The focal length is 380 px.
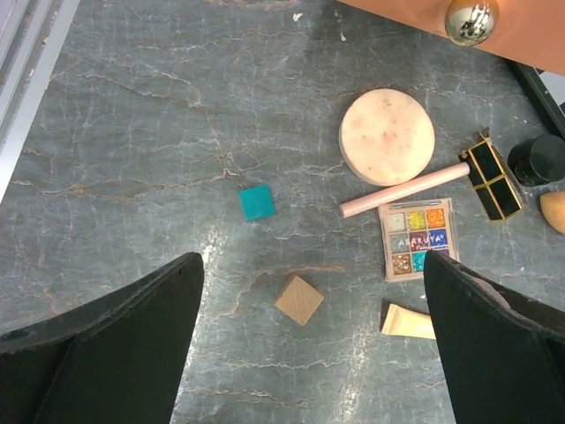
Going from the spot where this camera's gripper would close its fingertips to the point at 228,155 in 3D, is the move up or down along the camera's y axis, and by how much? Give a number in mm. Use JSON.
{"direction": "up", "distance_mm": 70}

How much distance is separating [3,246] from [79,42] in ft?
0.599

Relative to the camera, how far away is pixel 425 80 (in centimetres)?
36.2

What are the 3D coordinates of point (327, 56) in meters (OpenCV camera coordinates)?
(0.044, -0.147, 0.359)

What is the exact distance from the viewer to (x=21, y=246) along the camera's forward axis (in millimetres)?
329

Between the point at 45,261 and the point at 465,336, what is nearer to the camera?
the point at 465,336

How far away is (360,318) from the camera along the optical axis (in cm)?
33.8

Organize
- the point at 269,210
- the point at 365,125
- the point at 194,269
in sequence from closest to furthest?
the point at 194,269, the point at 269,210, the point at 365,125

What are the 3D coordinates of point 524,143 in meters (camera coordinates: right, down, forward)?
(0.233, -0.066, 0.345)

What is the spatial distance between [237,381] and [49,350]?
0.288m

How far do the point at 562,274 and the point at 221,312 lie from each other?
1.088 feet

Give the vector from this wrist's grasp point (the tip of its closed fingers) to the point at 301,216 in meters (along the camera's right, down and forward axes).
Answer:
(0.006, -0.015, 0.195)

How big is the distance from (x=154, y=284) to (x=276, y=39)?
1.011 ft

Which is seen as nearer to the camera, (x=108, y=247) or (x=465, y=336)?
(x=465, y=336)

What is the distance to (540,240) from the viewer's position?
354mm

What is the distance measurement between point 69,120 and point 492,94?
1.294 ft

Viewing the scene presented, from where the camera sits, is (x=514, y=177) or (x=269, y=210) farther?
(x=514, y=177)

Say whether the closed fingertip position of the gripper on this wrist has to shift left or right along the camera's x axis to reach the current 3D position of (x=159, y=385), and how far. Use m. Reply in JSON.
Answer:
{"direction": "left", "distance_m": 0.046}

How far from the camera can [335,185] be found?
1.141 ft

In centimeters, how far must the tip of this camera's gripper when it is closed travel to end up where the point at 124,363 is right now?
7.7

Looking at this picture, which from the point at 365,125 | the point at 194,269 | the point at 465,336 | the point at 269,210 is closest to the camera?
the point at 465,336

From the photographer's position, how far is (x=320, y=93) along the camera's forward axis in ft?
1.164

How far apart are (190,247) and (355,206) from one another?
0.485ft

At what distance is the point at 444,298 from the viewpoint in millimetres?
119

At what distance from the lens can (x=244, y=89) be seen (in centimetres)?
35.1

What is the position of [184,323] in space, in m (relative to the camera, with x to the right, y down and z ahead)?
(-0.032, 0.037, 0.129)

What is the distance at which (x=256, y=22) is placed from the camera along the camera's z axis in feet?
1.173
